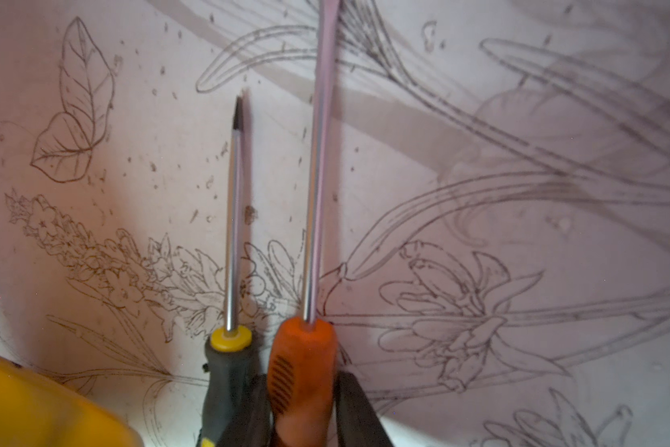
<question>What is the distance that the fingertips are from the black-and-yellow screwdriver at (230, 353) (millimetres)? Leave out the unit.</question>
<answer>29</answer>
<question>How far are you from the orange screwdriver at (302, 359)? Measure from the fingertips. Report lengths in millimetres. Leave out the unit.</question>
<answer>24</answer>
